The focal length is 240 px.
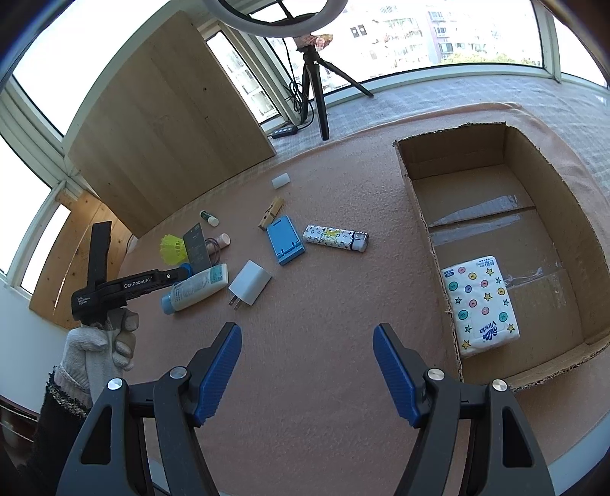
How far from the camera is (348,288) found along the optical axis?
0.242 m

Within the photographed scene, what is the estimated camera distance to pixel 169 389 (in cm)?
6.2

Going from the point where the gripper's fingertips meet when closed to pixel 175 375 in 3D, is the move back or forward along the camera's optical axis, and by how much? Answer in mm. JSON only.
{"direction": "back", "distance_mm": 60}

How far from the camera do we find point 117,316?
8.73 inches

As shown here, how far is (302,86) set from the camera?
1.266 feet

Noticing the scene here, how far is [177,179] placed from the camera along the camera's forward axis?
48.8 centimetres

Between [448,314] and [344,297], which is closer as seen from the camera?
[448,314]

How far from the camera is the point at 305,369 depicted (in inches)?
8.66

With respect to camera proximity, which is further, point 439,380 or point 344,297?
point 344,297

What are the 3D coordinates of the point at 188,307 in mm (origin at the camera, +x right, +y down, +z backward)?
(-192, 69, -346)

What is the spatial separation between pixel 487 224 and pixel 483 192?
4.7 cm

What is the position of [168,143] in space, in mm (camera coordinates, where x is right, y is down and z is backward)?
(-311, -274, -414)

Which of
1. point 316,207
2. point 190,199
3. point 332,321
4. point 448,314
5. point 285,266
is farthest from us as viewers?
point 190,199

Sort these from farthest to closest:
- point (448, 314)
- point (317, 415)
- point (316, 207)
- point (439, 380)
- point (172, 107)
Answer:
1. point (172, 107)
2. point (316, 207)
3. point (317, 415)
4. point (448, 314)
5. point (439, 380)

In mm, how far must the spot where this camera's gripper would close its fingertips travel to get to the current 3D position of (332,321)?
109

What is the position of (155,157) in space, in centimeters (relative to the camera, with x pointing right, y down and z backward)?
(-36.1, -25.6, -43.6)

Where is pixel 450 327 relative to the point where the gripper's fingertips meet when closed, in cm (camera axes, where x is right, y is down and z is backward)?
(9.3, 0.5, 0.0)

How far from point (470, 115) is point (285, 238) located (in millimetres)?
393

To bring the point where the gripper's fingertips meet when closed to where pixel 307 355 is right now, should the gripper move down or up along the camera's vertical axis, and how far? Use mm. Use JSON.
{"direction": "down", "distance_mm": 55}

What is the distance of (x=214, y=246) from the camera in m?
0.357

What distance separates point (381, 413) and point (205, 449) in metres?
0.227

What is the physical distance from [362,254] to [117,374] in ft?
1.106

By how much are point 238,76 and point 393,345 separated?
62.9 cm

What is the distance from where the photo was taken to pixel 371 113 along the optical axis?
0.392 metres

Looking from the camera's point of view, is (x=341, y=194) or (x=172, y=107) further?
(x=172, y=107)

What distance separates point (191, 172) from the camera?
0.477 metres

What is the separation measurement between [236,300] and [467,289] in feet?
0.878
